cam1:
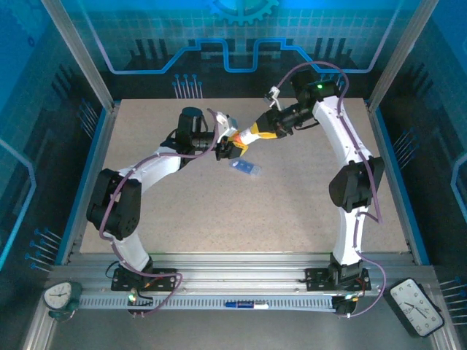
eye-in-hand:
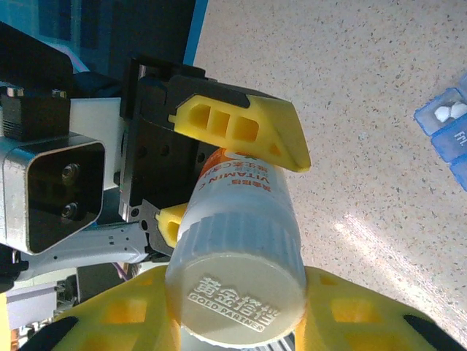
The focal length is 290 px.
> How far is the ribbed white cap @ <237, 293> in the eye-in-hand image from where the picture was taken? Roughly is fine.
roughly 75 mm
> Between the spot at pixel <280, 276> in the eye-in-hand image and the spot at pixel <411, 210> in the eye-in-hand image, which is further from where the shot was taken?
the spot at pixel <411, 210> in the eye-in-hand image
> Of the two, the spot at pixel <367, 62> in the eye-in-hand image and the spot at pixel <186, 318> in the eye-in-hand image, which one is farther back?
the spot at pixel <367, 62> in the eye-in-hand image
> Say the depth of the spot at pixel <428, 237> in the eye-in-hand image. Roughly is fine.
roughly 278 mm
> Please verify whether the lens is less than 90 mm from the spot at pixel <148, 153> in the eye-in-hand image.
no
